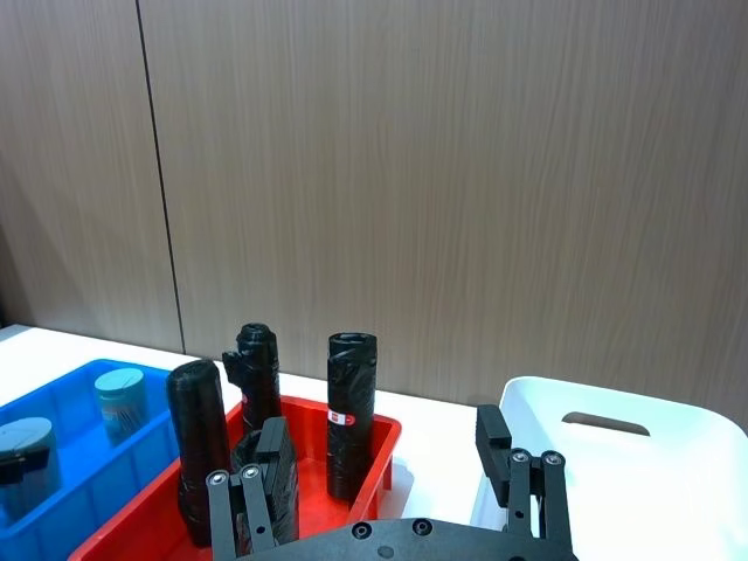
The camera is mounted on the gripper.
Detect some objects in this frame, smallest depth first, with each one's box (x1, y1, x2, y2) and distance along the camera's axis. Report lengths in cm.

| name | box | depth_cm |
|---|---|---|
| black plastic bag roll | [166, 360, 229, 547] | 35.7 |
| red plastic bin | [70, 396, 401, 561] | 36.8 |
| blue plastic bin | [0, 360, 178, 561] | 39.5 |
| round container | [0, 417, 60, 521] | 40.9 |
| black plastic bag roll | [327, 333, 376, 501] | 41.5 |
| white plastic bin | [472, 378, 748, 561] | 42.8 |
| black plastic bag roll | [222, 323, 280, 434] | 44.5 |
| round container | [95, 368, 147, 445] | 49.3 |

